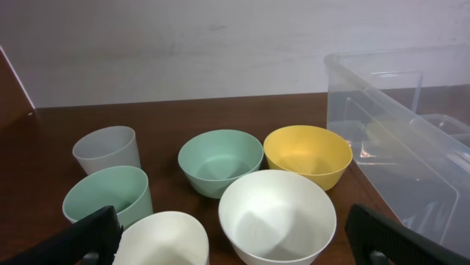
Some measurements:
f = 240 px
Query: From the camera's view, to reach the yellow bowl seen at <307, 151>, which way must the teal bowl seen at <221, 155> travel horizontally?
Result: right
Query: With the teal bowl seen at <221, 155> as the fixed target, is the white bowl seen at <165, 240> moved down or up in the image?
Result: up
Query: In the picture, would the teal bowl seen at <221, 155> be moved right or left to get to the white cup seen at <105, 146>?
Result: left
Query: Which horizontal direction in the frame should the gripper slide to line up with the white bowl seen at <165, 240>?
Result: left
Query: Is the white bowl seen at <165, 240> farther from or closer to the camera than the yellow bowl seen at <307, 151>? State which.
Result: closer
Query: Thinking about the teal bowl seen at <221, 155>, would the white bowl seen at <165, 240> need to go farther away from the camera or closer to the camera to end up in the same spot?
Result: farther
Query: If the white bowl seen at <165, 240> were slid to the white cup, which way would it move in the image, down or up?
Result: up
Query: Down or up in the picture: which way must the yellow bowl seen at <307, 151> go to end up at the white bowl seen at <165, 240>?
Result: down
